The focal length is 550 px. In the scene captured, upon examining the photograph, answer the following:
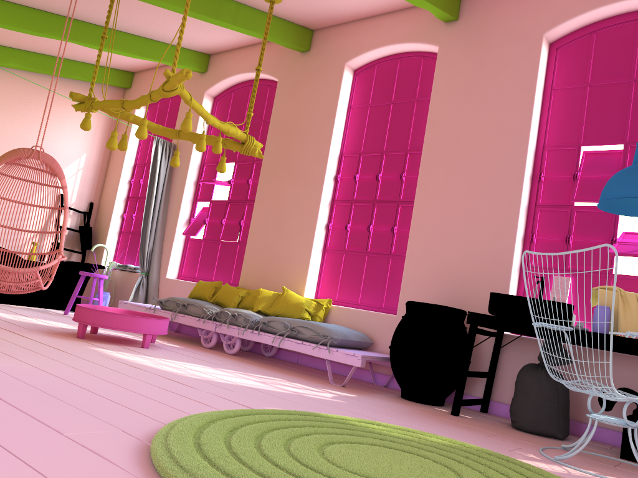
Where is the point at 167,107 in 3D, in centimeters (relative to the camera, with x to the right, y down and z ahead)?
(-251, -229, 917)

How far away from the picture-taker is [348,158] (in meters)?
6.60

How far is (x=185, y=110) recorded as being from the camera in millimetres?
8454

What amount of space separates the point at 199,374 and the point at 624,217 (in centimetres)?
704

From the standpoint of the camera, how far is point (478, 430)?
380 cm

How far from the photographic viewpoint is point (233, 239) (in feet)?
24.6

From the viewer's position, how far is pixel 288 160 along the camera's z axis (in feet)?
22.6

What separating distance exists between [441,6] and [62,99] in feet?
20.7

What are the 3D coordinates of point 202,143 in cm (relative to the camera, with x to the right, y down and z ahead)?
(-109, -96, 521)

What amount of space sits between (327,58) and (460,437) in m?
4.96

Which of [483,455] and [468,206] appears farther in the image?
[468,206]

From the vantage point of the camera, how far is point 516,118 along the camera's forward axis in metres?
5.18

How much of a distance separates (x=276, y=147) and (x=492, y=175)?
293cm

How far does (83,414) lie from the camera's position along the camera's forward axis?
7.85ft

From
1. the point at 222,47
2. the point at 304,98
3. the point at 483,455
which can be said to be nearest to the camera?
the point at 483,455

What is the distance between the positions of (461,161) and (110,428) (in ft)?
13.8

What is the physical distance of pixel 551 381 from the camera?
405 cm

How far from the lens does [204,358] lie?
16.9ft

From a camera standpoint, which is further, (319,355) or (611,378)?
(319,355)

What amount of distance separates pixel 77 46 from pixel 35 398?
22.6 ft

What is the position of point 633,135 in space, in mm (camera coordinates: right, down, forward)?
(2693, -938, 4734)

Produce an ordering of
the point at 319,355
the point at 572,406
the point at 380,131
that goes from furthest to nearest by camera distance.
the point at 380,131 → the point at 319,355 → the point at 572,406

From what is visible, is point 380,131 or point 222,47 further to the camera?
point 222,47
